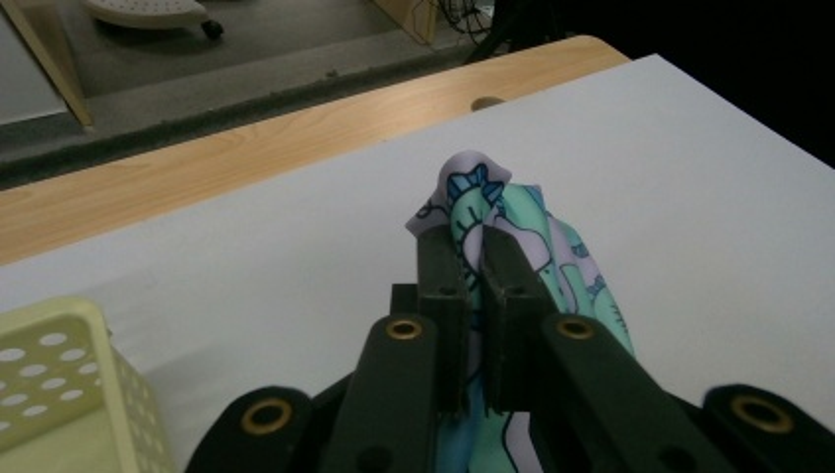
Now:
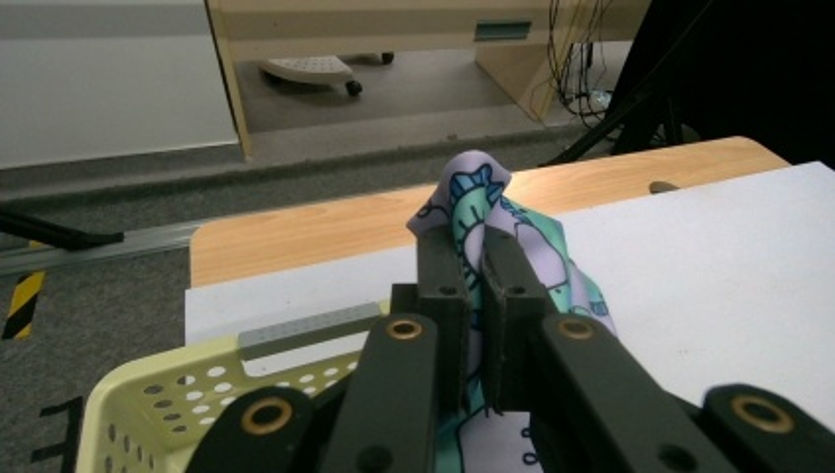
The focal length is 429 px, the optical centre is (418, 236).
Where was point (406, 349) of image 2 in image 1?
on the gripper
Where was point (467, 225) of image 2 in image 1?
moved
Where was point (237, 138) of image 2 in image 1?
[64, 106]
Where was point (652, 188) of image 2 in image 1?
[475, 105]
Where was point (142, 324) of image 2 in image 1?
out of view
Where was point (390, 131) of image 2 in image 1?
[261, 75]
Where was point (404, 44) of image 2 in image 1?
out of view
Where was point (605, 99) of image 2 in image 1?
[492, 12]
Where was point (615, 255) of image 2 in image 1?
[405, 196]
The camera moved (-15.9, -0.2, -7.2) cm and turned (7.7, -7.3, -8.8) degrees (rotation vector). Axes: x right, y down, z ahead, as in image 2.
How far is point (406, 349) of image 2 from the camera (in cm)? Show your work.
In image 1: it moves with the camera, so can't triangulate
Depth ≈ 6.7 cm
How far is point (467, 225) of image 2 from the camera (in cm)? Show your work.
In image 1: it moved, so can't triangulate
Depth ≈ 10.4 cm
